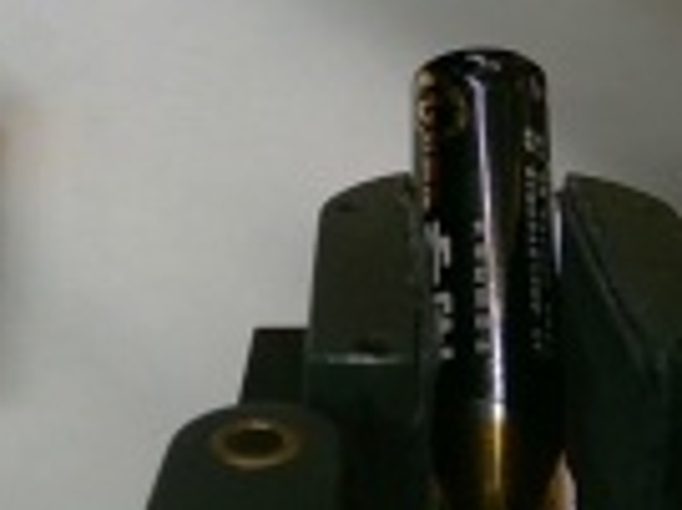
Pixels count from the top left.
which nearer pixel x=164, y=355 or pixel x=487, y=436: Pixel x=487, y=436.
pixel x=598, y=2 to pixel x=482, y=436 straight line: 4 inches.
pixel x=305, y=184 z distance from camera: 6 inches.
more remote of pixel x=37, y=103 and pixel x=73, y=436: Pixel x=37, y=103.
